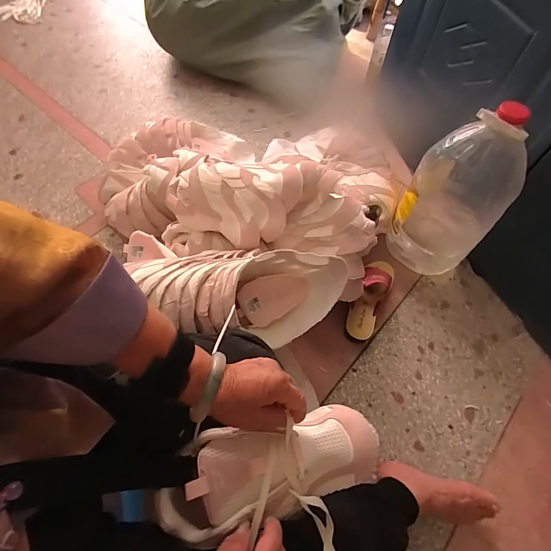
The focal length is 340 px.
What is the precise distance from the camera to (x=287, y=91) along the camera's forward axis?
4.096 feet

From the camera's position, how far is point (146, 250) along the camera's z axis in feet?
2.264

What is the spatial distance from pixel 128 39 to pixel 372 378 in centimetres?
155.5

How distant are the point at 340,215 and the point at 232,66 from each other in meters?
0.847

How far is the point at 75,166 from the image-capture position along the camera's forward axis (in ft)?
3.375

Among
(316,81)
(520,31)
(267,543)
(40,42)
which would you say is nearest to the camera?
(267,543)

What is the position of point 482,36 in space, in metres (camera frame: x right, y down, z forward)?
(0.447, -0.514, 0.743)

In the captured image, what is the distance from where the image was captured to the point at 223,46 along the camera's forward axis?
1.152m

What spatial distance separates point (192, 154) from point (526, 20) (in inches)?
28.03

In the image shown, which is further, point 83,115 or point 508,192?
point 83,115

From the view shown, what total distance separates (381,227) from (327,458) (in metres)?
0.633

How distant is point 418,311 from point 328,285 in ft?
1.208

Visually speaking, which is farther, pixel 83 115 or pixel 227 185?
pixel 83 115

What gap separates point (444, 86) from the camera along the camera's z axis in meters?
0.878

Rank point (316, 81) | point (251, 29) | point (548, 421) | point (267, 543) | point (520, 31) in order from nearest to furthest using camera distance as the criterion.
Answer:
point (267, 543), point (520, 31), point (548, 421), point (251, 29), point (316, 81)

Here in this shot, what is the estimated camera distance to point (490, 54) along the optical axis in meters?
0.741

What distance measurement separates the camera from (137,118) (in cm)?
115.5

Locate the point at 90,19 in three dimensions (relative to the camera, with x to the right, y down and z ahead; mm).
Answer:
(-760, -1051, 1417)

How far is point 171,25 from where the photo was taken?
44.25 inches

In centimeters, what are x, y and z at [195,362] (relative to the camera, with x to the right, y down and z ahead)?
(-7.2, 7.8, 30.9)

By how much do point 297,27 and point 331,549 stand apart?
1.330m

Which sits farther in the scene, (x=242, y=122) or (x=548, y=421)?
(x=242, y=122)

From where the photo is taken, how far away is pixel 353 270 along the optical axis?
0.690 m
